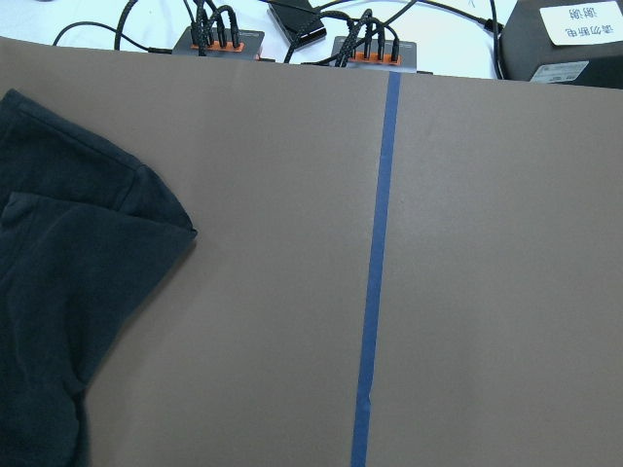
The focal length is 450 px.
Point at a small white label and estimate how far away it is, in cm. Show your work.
Pixel: (557, 72)
Endpoints: (534, 75), (582, 70)
Span in the image = √((582 - 534)² + (75 - 70)²) = 48 px
True span ≈ 4.9 cm
Distance = focal length · true span / span in the image = 450 · 4.9 / 48 = 45.9 cm
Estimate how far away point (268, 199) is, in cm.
36.0
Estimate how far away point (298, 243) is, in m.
0.347
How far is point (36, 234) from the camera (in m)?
0.356
